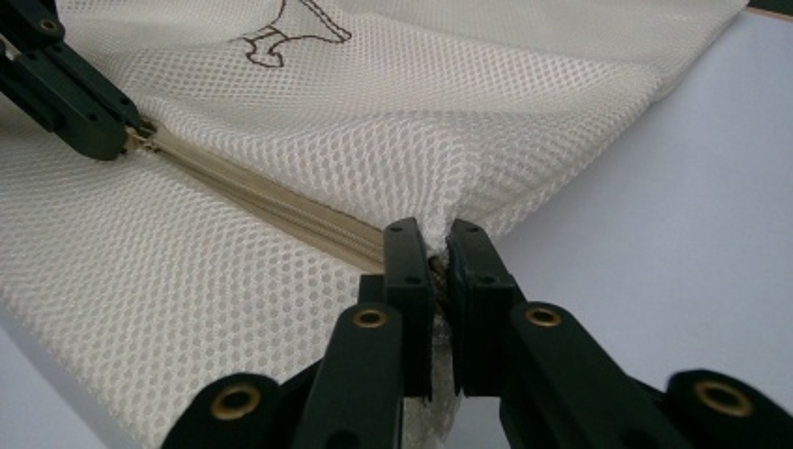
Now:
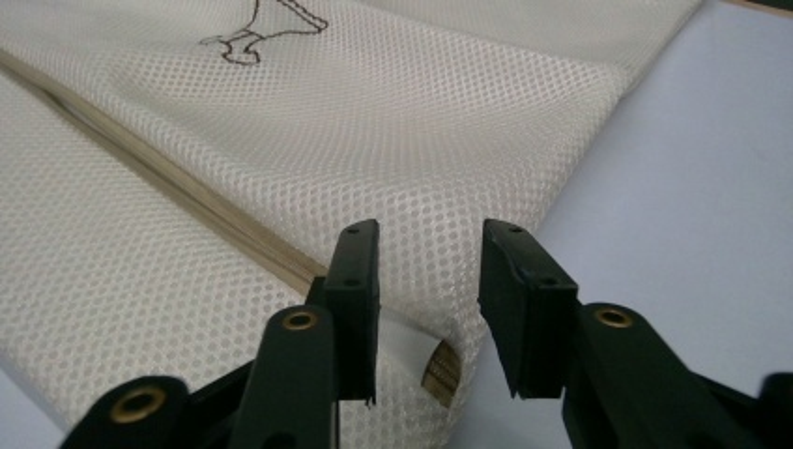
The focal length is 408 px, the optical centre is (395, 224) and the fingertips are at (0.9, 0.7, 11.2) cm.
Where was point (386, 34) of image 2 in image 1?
[409, 44]
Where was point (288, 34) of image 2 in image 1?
[313, 39]
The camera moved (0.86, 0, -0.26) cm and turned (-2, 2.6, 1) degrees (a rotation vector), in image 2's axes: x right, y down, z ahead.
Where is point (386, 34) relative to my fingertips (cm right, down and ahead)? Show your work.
Match in image 1: (409, 44)
Lens distortion: small, but there's too little parallax to triangulate reliably
Estimated depth ≈ 26.5 cm
Right of the camera = (x − centre x) × depth ÷ focal length = (386 − 395) × 26.5 ÷ 408 = -0.6 cm
Down from the camera = (y − centre y) × depth ÷ focal length = (34 − 224) × 26.5 ÷ 408 = -12.3 cm
Offset = (right, down, depth) − fingertips = (-0.6, -12.3, 26.5) − (0.9, 0.7, 11.2) = (-1.5, -13.0, 15.3) cm
Would closing now pinch that exact spot? no
